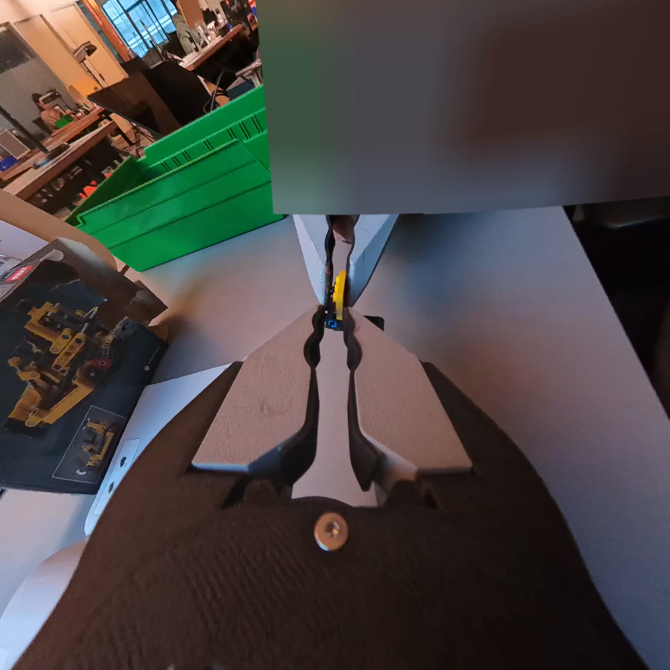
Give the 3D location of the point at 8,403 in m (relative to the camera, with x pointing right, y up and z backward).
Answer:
(-0.211, -0.045, -0.182)

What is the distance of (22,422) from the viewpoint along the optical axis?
18.6cm

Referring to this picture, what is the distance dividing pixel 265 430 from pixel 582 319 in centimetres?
19.3

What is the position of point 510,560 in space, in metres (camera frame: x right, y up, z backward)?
(0.029, -0.037, -0.046)

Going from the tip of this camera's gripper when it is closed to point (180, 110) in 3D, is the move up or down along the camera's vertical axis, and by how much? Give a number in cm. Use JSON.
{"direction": "up", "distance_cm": 75.6}

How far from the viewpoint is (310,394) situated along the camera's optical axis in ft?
0.272

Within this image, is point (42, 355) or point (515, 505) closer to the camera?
point (515, 505)

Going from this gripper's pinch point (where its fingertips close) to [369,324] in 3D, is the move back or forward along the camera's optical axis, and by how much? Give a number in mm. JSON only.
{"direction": "back", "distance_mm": 37}

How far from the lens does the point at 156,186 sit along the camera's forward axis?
32.9cm

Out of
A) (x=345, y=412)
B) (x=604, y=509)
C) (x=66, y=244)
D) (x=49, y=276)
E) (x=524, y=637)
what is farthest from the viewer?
(x=66, y=244)

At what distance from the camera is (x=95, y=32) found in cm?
469.8

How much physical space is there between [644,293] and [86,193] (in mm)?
2328

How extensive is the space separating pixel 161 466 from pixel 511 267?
0.764 feet

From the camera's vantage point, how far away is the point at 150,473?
0.205ft

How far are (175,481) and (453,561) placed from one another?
0.185ft

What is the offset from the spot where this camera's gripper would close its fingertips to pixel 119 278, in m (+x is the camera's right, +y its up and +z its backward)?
(-0.204, 0.038, -0.114)

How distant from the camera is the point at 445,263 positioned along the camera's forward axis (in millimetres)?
229

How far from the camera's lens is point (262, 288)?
0.989 feet

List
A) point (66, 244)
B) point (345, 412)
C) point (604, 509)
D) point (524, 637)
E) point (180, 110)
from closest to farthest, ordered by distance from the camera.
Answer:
point (524, 637), point (604, 509), point (345, 412), point (66, 244), point (180, 110)

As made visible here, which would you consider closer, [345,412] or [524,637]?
[524,637]

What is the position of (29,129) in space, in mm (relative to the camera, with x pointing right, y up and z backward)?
(-4817, 3233, -4432)

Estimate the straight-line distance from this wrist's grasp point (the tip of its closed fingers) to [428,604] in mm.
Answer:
124

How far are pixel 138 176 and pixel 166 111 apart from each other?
517 millimetres

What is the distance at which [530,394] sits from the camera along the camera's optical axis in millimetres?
154

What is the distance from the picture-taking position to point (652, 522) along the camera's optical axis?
0.371 ft
